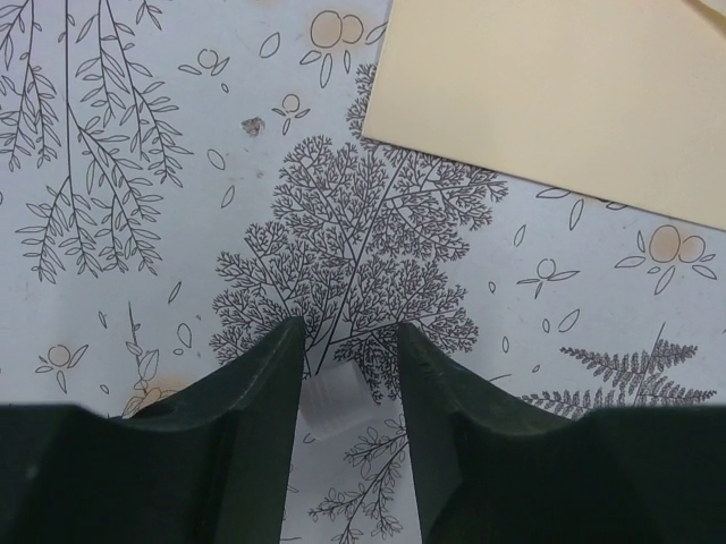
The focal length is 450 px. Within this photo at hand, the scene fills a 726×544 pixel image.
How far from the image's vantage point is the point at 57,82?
0.445ft

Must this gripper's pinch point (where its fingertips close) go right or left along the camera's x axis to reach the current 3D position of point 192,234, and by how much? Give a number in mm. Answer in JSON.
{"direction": "left", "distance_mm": 52}

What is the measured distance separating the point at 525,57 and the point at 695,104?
0.058m

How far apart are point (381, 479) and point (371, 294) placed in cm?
7.0

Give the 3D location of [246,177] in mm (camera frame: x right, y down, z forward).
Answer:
(-34, -32, 142)

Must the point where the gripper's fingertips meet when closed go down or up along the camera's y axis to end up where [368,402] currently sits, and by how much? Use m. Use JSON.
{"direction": "down", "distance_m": 0.027}

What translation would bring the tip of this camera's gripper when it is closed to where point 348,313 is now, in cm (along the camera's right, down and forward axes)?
(0.0, -0.5, 0.2)

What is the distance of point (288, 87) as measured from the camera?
5.43 inches

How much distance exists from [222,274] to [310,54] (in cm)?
7.5

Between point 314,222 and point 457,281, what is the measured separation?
0.052m

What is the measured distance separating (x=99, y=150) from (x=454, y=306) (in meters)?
0.126

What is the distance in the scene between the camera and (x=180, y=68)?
13.6 centimetres

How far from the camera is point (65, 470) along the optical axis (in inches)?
1.27

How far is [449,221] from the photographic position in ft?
0.481

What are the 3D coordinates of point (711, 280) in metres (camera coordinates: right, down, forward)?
(0.125, 0.001, 0.153)

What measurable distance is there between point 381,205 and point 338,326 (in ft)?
0.142

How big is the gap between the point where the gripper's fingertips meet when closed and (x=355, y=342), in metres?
0.006

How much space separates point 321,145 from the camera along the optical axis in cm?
14.1

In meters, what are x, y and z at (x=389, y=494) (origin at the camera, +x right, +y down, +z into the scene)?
(0.013, 0.081, 0.164)

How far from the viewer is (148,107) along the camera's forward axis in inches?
5.42

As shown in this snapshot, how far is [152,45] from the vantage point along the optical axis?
13.5 centimetres

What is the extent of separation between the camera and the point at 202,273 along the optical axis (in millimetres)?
147
